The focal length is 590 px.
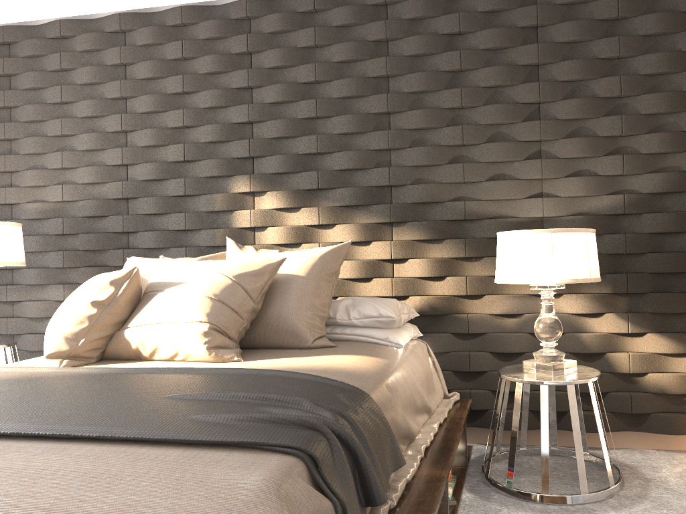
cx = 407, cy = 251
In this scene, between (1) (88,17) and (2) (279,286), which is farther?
(1) (88,17)

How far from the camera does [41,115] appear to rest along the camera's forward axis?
11.7 ft

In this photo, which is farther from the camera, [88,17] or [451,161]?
[88,17]

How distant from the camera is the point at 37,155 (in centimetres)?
360

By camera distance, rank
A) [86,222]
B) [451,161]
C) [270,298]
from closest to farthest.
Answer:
[270,298] → [451,161] → [86,222]

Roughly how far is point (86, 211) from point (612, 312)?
120 inches

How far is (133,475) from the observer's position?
1.18m

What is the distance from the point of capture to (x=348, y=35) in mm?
3254

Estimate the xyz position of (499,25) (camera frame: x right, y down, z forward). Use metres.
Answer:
(0.48, -1.19, 3.11)

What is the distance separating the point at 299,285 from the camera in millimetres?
2566

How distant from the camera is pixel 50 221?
3.56 metres

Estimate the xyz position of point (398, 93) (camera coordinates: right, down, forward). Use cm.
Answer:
(-5, -85, 317)

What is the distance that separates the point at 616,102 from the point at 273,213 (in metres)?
1.92

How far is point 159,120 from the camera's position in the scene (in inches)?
136

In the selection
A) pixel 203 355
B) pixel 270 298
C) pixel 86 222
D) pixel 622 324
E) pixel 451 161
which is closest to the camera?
pixel 203 355

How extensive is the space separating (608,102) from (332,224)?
5.18ft

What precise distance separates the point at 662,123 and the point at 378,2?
63.7 inches

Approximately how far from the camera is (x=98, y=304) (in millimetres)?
2284

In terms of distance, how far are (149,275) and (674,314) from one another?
254 cm

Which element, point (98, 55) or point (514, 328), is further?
point (98, 55)

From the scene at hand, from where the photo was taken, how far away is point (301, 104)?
10.8 ft

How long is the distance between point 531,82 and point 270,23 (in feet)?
4.90

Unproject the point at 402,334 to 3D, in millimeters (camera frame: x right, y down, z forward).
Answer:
(-23, 389, 2752)
